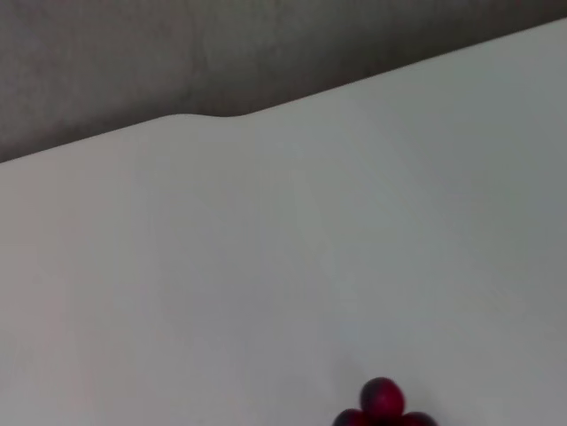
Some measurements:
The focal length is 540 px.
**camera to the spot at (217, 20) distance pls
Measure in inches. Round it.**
~14 inches

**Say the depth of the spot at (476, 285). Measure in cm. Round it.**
~34 centimetres

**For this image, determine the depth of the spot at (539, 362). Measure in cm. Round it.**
~31 centimetres

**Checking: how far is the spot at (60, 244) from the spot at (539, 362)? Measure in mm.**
~307 millimetres

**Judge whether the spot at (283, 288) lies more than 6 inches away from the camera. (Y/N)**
Y

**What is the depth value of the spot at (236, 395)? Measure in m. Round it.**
~0.31 metres

